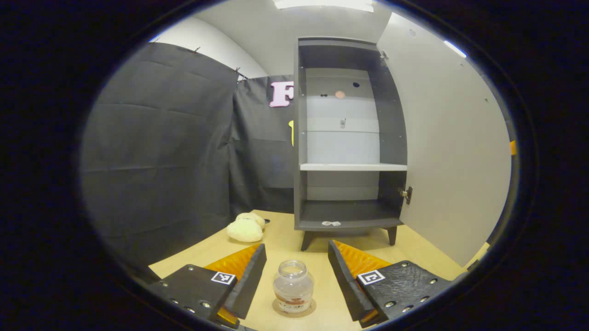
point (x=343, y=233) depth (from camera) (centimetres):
56
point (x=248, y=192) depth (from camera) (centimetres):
113
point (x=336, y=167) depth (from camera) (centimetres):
40
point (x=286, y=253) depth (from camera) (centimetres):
44
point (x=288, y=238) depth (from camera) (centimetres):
56
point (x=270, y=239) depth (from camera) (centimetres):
54
